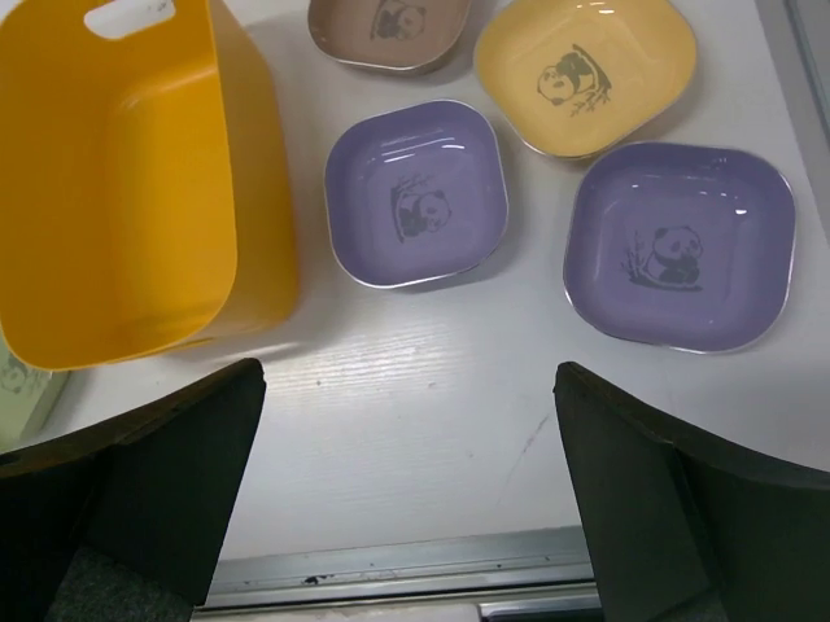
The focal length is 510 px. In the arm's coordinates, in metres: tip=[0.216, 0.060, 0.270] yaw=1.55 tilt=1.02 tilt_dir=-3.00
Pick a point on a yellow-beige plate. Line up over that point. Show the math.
Yellow-beige plate: at (577, 71)
Going straight down, the gripper lands at: (507, 374)
Error right in the image ≈ 0.061 m
Error up in the image ≈ 0.244 m
Image right, in the arm's axes = (cos(yaw), sin(yaw)) = (cos(1.55), sin(1.55)) = (0.021, 1.000)
Image up, in the arm's axes = (-sin(yaw), cos(yaw)) = (-1.000, 0.021)
Move = error right × image right + error up × image up = 0.061 × (0.021, 1.000) + 0.244 × (-1.000, 0.021) = (-0.243, 0.066) m
Goal = tip + move = (0.216, 0.060) + (-0.243, 0.066) = (-0.027, 0.126) m
Distance to move = √((-0.243)² + 0.066²) = 0.252 m
Lined up already (within 0.02 m)? 0.252 ≥ 0.02, so no
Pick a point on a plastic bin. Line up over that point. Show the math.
Plastic bin: at (148, 227)
Going straight down, the gripper lands at: (507, 374)
Error right in the image ≈ -0.339 m
Error up in the image ≈ 0.138 m
Image right, in the arm's axes = (cos(yaw), sin(yaw)) = (cos(1.55), sin(1.55)) = (0.021, 1.000)
Image up, in the arm's axes = (-sin(yaw), cos(yaw)) = (-1.000, 0.021)
Move = error right × image right + error up × image up = -0.339 × (0.021, 1.000) + 0.138 × (-1.000, 0.021) = (-0.145, -0.336) m
Goal = tip + move = (0.216, 0.060) + (-0.145, -0.336) = (0.071, -0.276) m
Distance to move = √((-0.145)² + (-0.336)²) = 0.366 m
Lined up already (within 0.02 m)? 0.366 ≥ 0.02, so no
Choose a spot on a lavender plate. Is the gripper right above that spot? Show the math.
Lavender plate: at (678, 262)
Going straight down, the gripper lands at: (507, 374)
Error right in the image ≈ 0.127 m
Error up in the image ≈ 0.083 m
Image right, in the arm's axes = (cos(yaw), sin(yaw)) = (cos(1.55), sin(1.55)) = (0.021, 1.000)
Image up, in the arm's axes = (-sin(yaw), cos(yaw)) = (-1.000, 0.021)
Move = error right × image right + error up × image up = 0.127 × (0.021, 1.000) + 0.083 × (-1.000, 0.021) = (-0.080, 0.129) m
Goal = tip + move = (0.216, 0.060) + (-0.080, 0.129) = (0.136, 0.189) m
Distance to move = √((-0.080)² + 0.129²) = 0.152 m
Lined up (within 0.02 m)? 0.152 ≥ 0.02, so no
